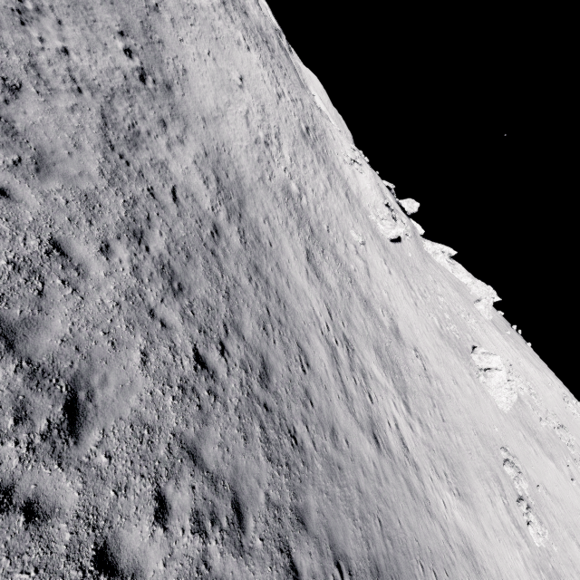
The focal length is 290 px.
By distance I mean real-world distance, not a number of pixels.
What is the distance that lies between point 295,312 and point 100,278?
9.06 metres

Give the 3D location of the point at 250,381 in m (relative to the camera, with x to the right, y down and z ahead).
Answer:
(-1.24, 2.88, 9.09)

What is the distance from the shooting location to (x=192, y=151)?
13.2 metres

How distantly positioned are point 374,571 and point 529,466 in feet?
92.3

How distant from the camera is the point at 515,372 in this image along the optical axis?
40.6 metres

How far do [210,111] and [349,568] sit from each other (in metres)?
21.0

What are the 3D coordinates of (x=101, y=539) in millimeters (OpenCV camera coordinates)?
(-2926, 3884, 4512)

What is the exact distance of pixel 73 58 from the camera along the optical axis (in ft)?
31.4

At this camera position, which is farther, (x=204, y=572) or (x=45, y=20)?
(x=45, y=20)

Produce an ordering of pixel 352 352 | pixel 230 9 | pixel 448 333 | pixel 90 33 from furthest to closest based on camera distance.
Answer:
pixel 448 333, pixel 230 9, pixel 352 352, pixel 90 33

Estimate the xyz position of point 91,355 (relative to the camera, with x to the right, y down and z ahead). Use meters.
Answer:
(-3.90, 1.30, 5.72)

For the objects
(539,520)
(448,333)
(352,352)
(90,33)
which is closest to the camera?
(90,33)

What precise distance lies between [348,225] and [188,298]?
78.3 feet

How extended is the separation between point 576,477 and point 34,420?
49.4 m

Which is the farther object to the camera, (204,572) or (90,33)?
(90,33)

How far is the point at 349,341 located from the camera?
58.7 ft

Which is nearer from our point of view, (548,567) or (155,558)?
(155,558)

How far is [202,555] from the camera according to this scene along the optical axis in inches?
218

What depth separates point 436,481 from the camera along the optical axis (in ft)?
55.7

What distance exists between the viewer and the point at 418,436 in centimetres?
1819

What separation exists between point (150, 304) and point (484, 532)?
925 inches

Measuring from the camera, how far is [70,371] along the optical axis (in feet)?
17.4

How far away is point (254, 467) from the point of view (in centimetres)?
756
